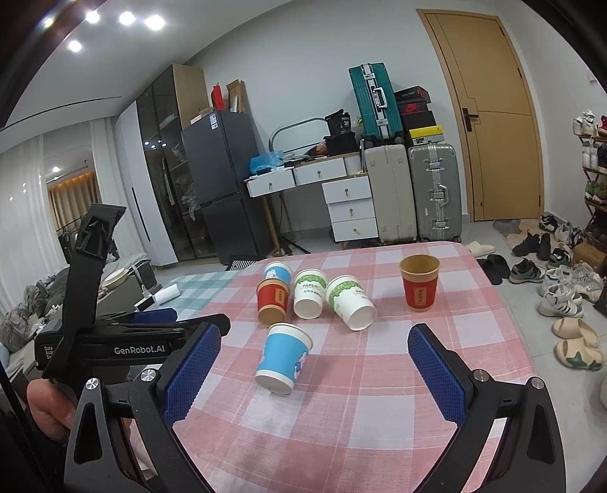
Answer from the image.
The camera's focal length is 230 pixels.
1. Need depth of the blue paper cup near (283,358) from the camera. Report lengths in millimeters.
287 millimeters.
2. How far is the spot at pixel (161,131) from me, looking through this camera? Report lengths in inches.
88.6 inches.
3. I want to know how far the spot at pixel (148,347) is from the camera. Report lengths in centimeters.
10.7 centimeters.
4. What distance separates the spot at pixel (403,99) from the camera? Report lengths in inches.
59.1 inches.
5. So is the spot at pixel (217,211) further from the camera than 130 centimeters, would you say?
Yes.
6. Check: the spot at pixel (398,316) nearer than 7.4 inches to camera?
No.
